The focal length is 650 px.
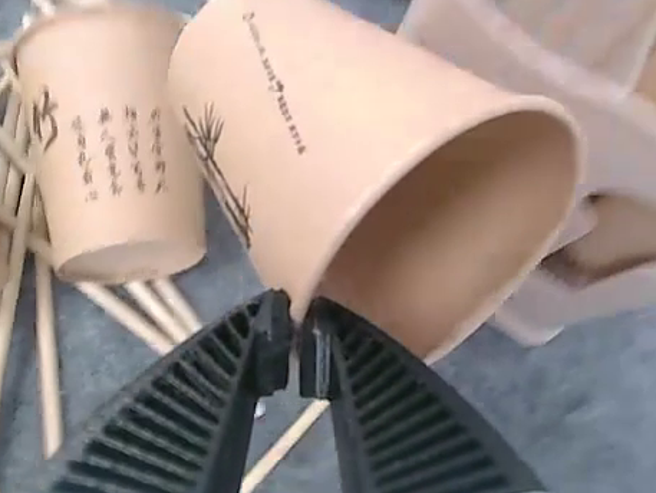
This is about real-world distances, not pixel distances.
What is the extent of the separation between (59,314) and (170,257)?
0.187ft

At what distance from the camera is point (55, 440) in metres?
0.255

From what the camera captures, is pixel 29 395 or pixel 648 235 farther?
pixel 29 395

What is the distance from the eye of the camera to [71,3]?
31.2cm

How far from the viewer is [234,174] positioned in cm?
15.3

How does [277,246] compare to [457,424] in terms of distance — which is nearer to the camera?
[457,424]

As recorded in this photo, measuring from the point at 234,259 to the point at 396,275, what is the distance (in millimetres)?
120

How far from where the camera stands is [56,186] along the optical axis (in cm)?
23.1

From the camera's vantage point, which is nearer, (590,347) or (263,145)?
(263,145)

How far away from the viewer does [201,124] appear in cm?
17.0

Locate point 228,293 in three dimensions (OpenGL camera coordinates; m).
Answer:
(-0.044, -0.021, -0.290)

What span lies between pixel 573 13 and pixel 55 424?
0.251 metres

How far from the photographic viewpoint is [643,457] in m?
0.314

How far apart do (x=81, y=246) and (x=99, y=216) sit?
13 mm

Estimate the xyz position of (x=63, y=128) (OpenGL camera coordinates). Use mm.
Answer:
(-92, 41, -228)

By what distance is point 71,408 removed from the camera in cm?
26.2

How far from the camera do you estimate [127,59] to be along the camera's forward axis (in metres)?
0.232
